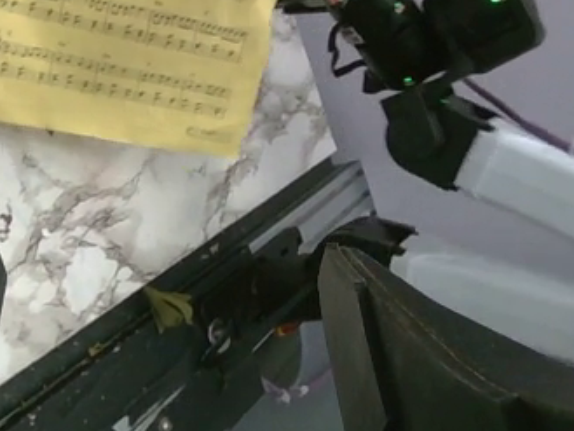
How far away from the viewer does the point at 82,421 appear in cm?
46.1

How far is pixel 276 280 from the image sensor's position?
25.05 inches

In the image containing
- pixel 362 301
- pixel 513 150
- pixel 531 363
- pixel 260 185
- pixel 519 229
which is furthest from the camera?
pixel 519 229

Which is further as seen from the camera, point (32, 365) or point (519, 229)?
point (519, 229)

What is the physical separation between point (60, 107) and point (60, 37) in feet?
0.149

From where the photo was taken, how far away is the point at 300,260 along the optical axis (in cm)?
64.0

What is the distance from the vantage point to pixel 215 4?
441 mm

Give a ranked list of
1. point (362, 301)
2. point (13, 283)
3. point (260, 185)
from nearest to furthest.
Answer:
1. point (362, 301)
2. point (13, 283)
3. point (260, 185)

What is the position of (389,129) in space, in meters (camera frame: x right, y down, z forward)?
(0.076, -0.065, 0.529)

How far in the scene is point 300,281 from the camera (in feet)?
2.036

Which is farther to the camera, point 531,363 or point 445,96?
point 445,96

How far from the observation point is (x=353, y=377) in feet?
0.422

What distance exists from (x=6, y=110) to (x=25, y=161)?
4.6 centimetres

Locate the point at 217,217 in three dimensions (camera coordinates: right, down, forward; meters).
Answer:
(-0.066, 0.001, 0.635)

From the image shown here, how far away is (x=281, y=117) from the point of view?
30.51 inches

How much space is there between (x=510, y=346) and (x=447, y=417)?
1.7 centimetres

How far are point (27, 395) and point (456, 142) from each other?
0.344 metres

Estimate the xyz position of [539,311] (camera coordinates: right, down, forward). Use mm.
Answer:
(180, 68, 525)

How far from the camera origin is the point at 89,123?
438 millimetres

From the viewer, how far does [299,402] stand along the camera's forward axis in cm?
70.1

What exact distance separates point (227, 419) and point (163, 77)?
30.9cm

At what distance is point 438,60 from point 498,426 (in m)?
0.491
